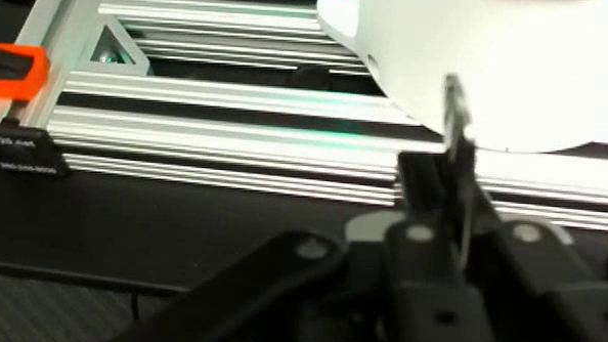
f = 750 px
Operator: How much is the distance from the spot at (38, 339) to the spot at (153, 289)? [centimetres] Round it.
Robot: About 105 cm apart.
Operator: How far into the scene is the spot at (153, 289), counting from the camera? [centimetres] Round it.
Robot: It's roughly 35 cm from the lens.
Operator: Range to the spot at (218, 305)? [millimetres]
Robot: About 108 mm from the camera.
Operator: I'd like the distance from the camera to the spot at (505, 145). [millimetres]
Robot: It's about 327 mm away.
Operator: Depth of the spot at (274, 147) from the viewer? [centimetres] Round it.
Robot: Depth: 34 cm.
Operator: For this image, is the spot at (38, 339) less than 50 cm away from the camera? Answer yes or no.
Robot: no
